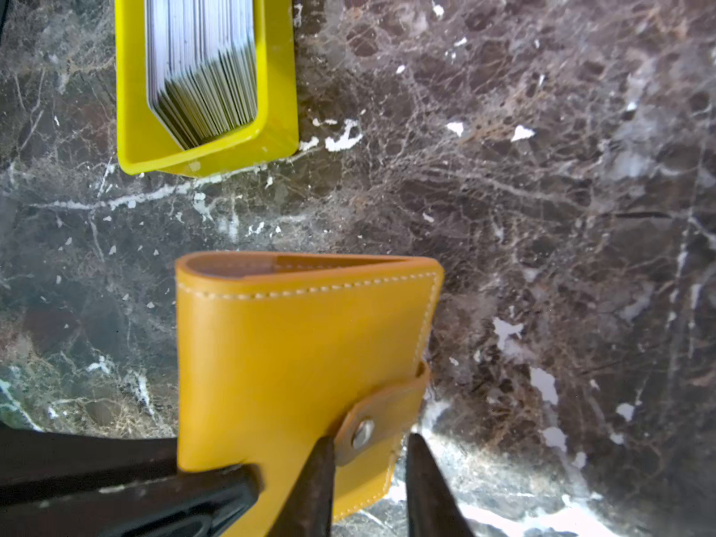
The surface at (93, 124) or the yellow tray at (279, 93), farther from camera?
The surface at (93, 124).
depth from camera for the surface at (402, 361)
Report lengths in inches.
3.9 inches.
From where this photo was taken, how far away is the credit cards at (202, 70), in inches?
5.5 inches.
